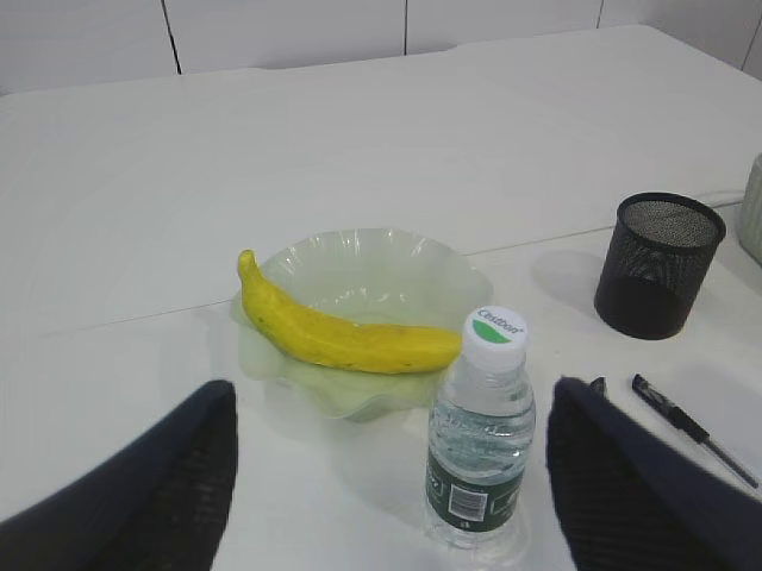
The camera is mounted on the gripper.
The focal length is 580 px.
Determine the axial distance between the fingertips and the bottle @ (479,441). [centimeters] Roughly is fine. 16cm
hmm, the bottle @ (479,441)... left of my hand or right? right
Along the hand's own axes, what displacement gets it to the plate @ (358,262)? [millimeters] 28mm left / 125mm down / 421mm forward
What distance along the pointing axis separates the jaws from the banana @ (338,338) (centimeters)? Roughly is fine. 32cm
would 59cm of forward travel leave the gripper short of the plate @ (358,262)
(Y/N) N
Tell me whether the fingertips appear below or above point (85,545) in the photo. above
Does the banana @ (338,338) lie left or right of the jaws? left
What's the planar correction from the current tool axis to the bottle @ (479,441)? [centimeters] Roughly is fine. 5cm right / 13cm down
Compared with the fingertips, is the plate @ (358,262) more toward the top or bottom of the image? top
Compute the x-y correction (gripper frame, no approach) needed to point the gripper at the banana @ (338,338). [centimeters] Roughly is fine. 4cm left / 16cm down
